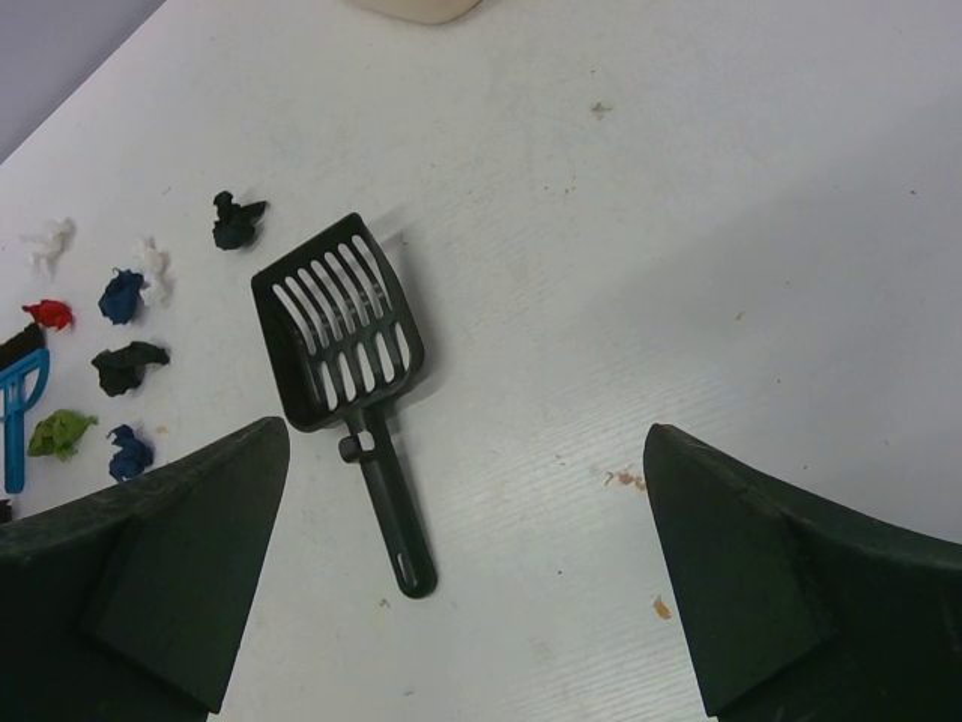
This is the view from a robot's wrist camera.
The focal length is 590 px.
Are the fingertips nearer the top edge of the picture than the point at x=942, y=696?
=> Yes.
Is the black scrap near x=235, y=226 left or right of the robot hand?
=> To center on the black scrap near x=235, y=226, the arm must translate left.
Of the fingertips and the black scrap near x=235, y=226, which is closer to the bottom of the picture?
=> The fingertips are nearer the bottom of the picture than the black scrap near x=235, y=226.
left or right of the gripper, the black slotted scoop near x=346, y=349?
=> Relative to the end effector, the black slotted scoop near x=346, y=349 falls on the left.
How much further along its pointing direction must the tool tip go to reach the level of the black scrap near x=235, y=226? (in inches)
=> For the fingertips to be even with the black scrap near x=235, y=226, the arm must advance 10.8 inches.
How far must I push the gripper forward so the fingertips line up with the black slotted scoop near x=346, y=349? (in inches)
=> Measured along the approach axis, the fingertips are short of the black slotted scoop near x=346, y=349 by 6.8 inches.
